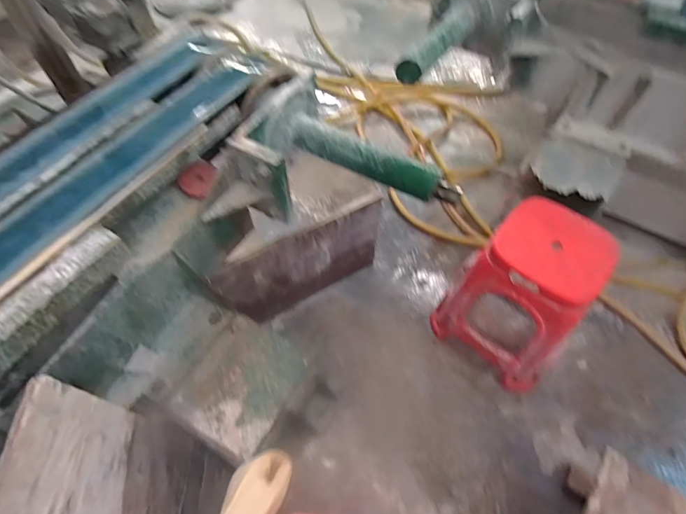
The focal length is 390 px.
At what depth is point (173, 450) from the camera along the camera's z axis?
1.023 m

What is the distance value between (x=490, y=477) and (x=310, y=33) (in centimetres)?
247.5

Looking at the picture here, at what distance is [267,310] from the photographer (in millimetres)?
1342

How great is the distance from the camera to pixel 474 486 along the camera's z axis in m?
1.137

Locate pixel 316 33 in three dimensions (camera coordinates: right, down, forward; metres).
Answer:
(-0.166, -1.407, 2.449)

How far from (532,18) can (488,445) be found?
1321mm

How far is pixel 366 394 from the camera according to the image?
1.264 m

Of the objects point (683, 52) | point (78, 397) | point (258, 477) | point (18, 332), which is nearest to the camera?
point (258, 477)

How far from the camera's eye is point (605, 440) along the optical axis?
3.968 feet

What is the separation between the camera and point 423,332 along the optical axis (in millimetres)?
1392

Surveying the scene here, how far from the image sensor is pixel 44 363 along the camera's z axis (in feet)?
2.354

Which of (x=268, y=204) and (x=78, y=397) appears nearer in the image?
(x=78, y=397)

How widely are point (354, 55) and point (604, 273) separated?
6.738 feet

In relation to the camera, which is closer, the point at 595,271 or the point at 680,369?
the point at 595,271

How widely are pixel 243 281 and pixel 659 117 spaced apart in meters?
1.400

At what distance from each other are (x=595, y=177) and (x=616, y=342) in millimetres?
586

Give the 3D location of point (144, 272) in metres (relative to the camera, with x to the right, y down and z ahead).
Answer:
(-0.410, 0.032, 0.824)

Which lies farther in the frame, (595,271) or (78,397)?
(595,271)

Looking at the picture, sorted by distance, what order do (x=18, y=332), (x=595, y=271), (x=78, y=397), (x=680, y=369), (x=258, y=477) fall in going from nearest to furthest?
(x=258, y=477) < (x=18, y=332) < (x=78, y=397) < (x=595, y=271) < (x=680, y=369)

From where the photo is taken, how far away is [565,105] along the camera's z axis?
1330 millimetres

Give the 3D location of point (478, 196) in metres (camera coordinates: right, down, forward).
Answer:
(0.599, -0.269, 1.721)

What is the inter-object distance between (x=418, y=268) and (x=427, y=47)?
0.804 metres

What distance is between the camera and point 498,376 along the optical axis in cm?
125.7
